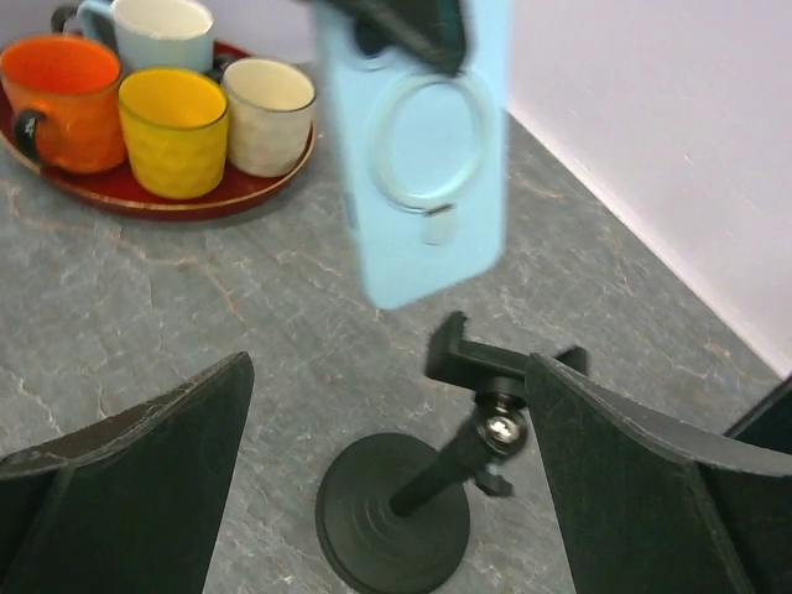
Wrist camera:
Question: Would shifting the pale blue phone a little to the left in the picture bring it closer to the cup there?
Answer: yes

Question: Counting sideways only, which of the cup or the pale blue phone sits farther from the left side of the frame?
Answer: the pale blue phone

Question: Someone sees this photo reflected in a mirror. Which half, right or left, should they look at to find the part of the red tray near (114,191)?
Answer: right

Question: Advising a photographer using on-camera flash on two matching objects: which risks being underexposed, the pale blue phone or the cup?
Answer: the cup

